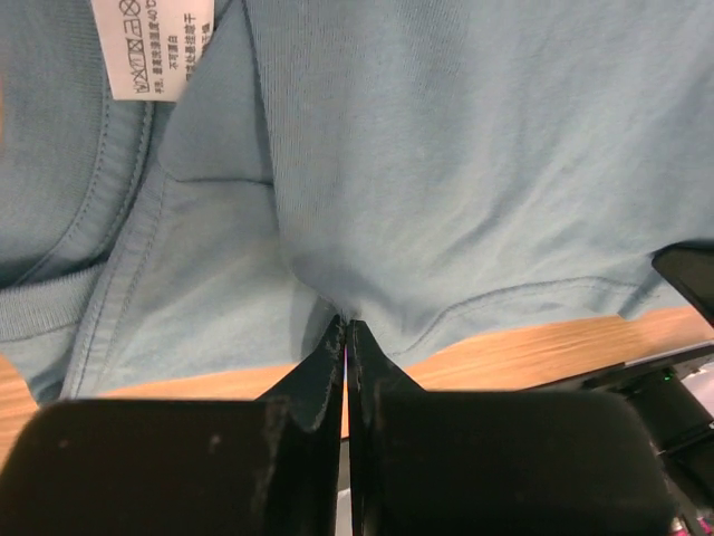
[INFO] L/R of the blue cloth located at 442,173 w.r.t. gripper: right
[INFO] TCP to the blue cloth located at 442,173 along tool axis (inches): 1.0
